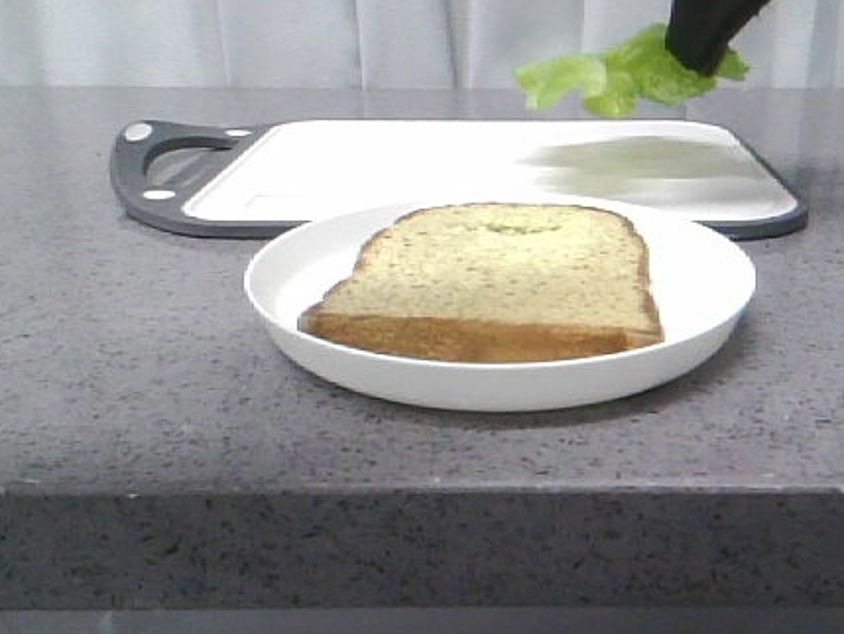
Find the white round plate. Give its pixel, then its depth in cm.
(703, 288), 37.7 cm
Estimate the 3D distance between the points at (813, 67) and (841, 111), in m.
0.046
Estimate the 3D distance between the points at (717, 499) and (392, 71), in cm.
66.3
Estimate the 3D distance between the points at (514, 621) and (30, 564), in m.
0.140
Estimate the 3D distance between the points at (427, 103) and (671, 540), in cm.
65.3
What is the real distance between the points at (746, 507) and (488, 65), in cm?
65.0
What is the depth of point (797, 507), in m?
0.261
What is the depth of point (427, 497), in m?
0.259
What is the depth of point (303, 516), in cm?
26.1
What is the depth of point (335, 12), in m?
0.820
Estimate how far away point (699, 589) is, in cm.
27.1
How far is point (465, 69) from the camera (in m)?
0.854
